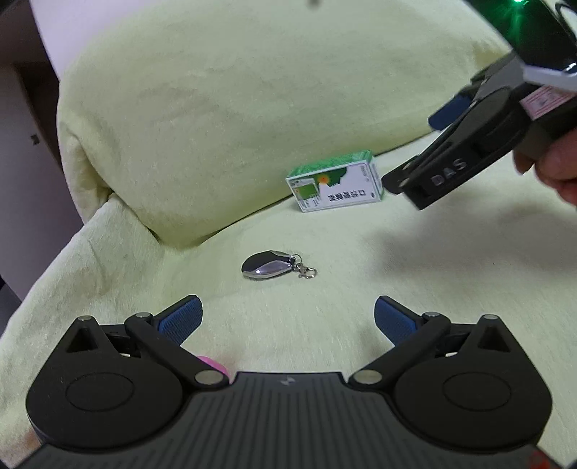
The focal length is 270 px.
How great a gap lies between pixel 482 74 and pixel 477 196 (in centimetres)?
12.6

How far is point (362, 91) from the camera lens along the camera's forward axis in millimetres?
357

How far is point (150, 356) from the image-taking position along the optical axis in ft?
0.23

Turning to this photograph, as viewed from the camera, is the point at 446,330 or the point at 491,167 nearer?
the point at 446,330

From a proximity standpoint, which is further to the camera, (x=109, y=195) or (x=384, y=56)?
(x=109, y=195)

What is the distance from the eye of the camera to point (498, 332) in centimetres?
6.7

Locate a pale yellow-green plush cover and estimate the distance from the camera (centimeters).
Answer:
[216, 108], 34.6 centimeters

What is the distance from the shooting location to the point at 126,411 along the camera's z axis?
0.04 m

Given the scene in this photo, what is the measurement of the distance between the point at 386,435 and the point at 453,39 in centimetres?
57.3

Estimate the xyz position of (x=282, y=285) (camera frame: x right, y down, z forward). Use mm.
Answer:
(-7, 50, 266)

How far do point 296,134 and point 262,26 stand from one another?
0.18 m

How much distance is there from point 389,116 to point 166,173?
1.209 ft

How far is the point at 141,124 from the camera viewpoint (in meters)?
0.35

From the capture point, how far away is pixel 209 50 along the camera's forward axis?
312mm

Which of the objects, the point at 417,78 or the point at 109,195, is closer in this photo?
the point at 417,78

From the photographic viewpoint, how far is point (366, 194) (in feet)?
1.01

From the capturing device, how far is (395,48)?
33.2cm

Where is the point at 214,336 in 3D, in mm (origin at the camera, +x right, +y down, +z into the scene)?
(-75, 101, 249)
